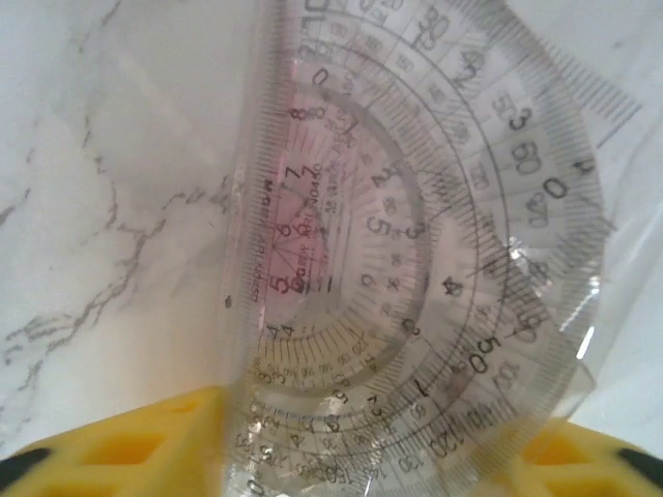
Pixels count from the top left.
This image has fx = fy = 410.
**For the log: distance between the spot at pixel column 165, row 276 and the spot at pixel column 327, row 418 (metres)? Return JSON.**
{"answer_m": 0.045}

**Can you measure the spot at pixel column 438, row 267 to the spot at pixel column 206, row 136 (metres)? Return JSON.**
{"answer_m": 0.051}

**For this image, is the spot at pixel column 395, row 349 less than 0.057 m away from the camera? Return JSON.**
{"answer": false}

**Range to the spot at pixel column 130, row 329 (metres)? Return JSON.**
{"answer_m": 0.088}

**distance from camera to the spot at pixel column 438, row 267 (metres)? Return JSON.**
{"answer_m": 0.078}

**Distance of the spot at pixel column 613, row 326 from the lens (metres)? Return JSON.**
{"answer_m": 0.093}

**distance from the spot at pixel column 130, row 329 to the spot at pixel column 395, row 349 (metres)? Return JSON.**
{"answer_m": 0.057}

